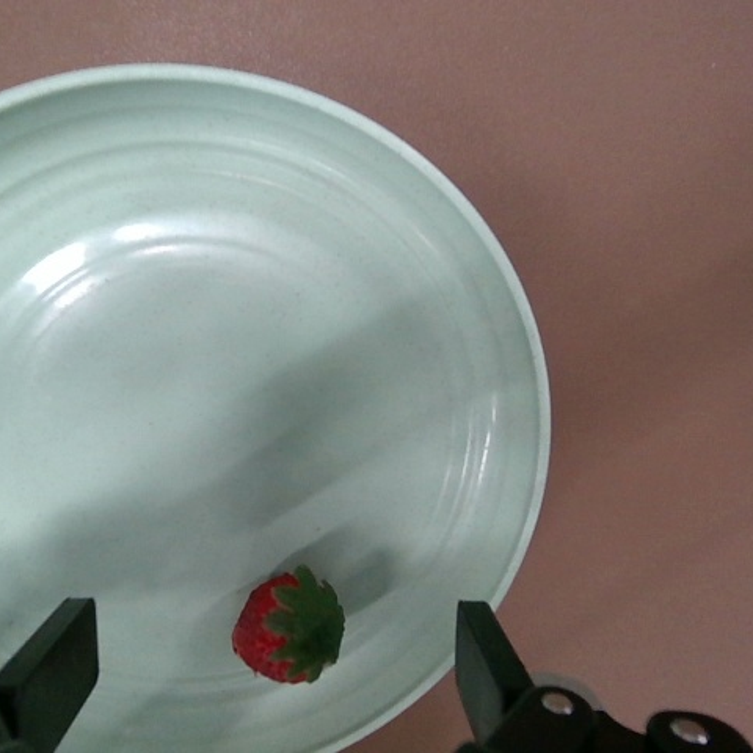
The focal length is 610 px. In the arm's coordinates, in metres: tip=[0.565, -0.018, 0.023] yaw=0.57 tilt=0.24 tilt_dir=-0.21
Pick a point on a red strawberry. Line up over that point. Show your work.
Red strawberry: at (289, 628)
Spot straight below the gripper: (269, 563)
Error right in the picture ≈ 0.004 m
Error up in the picture ≈ -0.011 m
Picture right, in the arm's axes = (cos(yaw), sin(yaw)) = (cos(0.57), sin(0.57)) = (0.842, 0.540)
Picture up, in the arm's axes = (-sin(yaw), cos(yaw)) = (-0.540, 0.842)
Move = error right × picture right + error up × picture up = 0.004 × (0.842, 0.540) + (-0.011) × (-0.540, 0.842) = (0.009, -0.007) m
New position = tip + move = (0.565, -0.018) + (0.009, -0.007) = (0.574, -0.025) m
Length of the move = √(0.009² + (-0.007)²) = 0.011 m
Lined up to begin with (within 0.02 m)? 0.011 < 0.02, so yes
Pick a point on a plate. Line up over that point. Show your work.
Plate: at (167, 338)
Spot straight below the gripper: (269, 563)
Error right in the picture ≈ -0.025 m
Error up in the picture ≈ 0.072 m
Picture right, in the arm's axes = (cos(yaw), sin(yaw)) = (cos(0.57), sin(0.57)) = (0.842, 0.540)
Picture up, in the arm's axes = (-sin(yaw), cos(yaw)) = (-0.540, 0.842)
Move = error right × picture right + error up × picture up = -0.025 × (0.842, 0.540) + 0.072 × (-0.540, 0.842) = (-0.060, 0.047) m
New position = tip + move = (0.565, -0.018) + (-0.060, 0.047) = (0.505, 0.029) m
Length of the move = √((-0.060)² + 0.047²) = 0.076 m
Lined up to begin with (within 0.02 m)? 0.076 ≥ 0.02, so no
